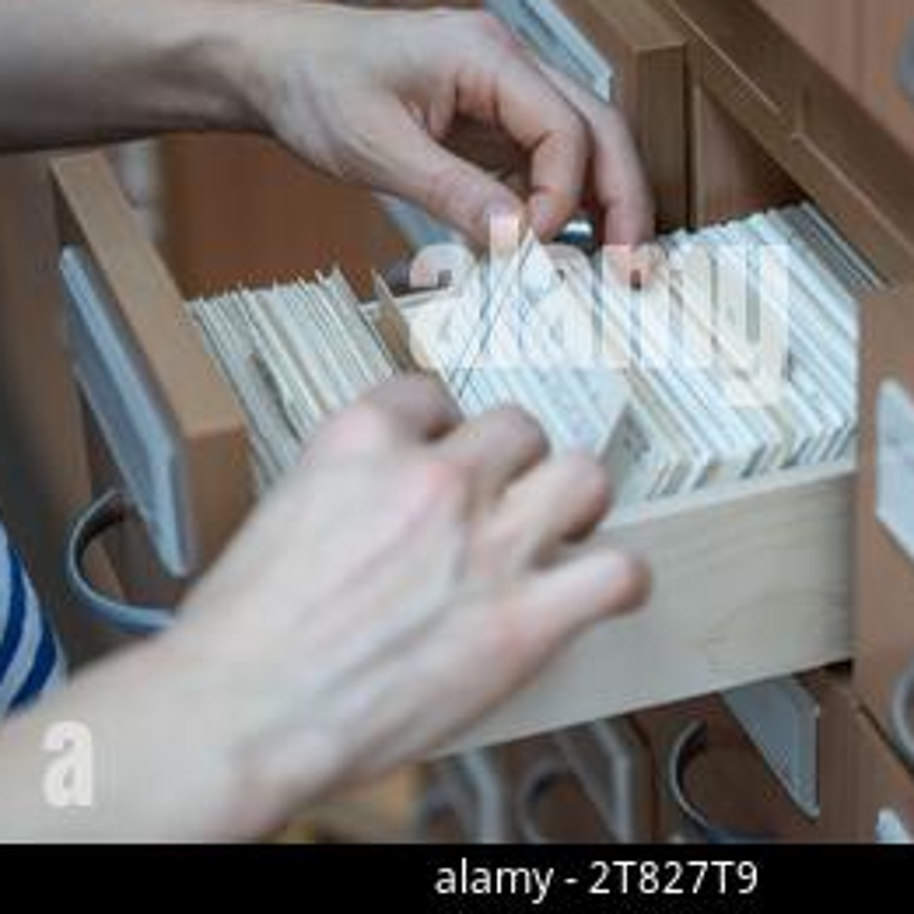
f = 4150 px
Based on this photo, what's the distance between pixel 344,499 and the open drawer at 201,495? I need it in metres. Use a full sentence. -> The estimated distance from the open drawer at 201,495 to pixel 344,499 is 0.09 m.
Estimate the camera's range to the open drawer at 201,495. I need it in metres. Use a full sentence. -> From the viewpoint of this photo, the open drawer at 201,495 is 1.19 m away.
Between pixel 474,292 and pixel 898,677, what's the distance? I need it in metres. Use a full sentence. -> The vector from pixel 474,292 to pixel 898,677 has a length of 0.18 m.
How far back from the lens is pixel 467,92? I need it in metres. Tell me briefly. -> By my estimate, pixel 467,92 is 1.36 m from the camera.
